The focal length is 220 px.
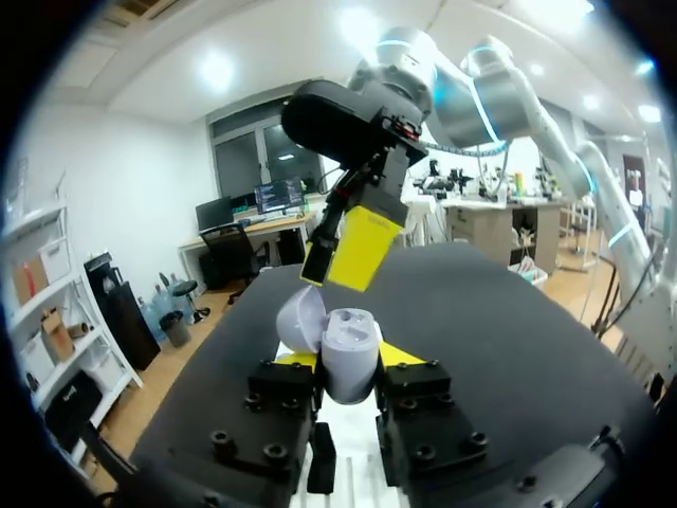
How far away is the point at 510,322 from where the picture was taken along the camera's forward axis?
0.271m

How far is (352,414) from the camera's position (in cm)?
19.1

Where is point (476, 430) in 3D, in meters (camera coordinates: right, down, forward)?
(0.124, 0.165, 0.139)

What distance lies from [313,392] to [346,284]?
0.183 ft

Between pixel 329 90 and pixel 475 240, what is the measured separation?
145.5 centimetres

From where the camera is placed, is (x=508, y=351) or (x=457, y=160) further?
(x=457, y=160)

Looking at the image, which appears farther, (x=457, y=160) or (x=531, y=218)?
(x=457, y=160)

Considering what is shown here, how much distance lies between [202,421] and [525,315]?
0.497 metres

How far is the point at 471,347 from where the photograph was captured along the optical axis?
9.92 inches

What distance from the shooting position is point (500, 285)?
378 millimetres

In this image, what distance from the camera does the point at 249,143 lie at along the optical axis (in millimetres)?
2594

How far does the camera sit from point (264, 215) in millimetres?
2468

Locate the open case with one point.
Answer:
(349, 341)

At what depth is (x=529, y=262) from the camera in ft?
3.806

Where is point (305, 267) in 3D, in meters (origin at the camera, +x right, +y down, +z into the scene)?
(-0.039, 0.008, 0.199)

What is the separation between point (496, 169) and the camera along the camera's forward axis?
1.817 m

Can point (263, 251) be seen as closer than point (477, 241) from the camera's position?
No

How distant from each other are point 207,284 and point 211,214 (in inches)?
37.91
